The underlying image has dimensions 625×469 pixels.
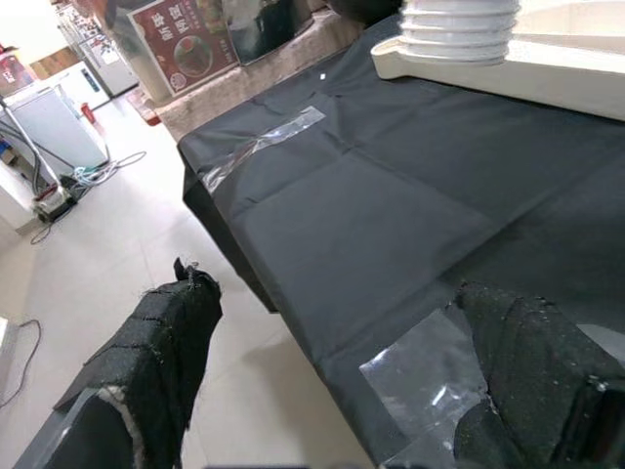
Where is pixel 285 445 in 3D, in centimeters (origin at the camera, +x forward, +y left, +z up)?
(84.7, 6.7, -45.1)

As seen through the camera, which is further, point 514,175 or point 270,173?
point 270,173

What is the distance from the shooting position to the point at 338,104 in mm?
501

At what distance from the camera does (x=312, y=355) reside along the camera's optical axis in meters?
0.234

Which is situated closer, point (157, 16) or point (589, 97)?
point (589, 97)

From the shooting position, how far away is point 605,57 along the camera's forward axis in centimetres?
29.1

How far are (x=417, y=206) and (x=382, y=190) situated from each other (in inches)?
1.61

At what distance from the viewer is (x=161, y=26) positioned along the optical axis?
2.789 feet

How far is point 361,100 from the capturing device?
0.482m

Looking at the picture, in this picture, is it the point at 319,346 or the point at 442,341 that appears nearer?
the point at 442,341

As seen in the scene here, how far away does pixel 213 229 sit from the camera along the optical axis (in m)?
0.744

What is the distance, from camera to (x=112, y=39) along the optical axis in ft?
2.787

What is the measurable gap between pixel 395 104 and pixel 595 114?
0.645ft

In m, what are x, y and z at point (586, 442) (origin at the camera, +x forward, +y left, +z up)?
(0.063, -0.043, -0.033)

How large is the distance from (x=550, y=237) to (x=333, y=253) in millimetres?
137

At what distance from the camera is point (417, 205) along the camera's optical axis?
11.52 inches

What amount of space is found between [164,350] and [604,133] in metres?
0.324

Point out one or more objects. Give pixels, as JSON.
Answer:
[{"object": "socket", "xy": [459, 25]}]
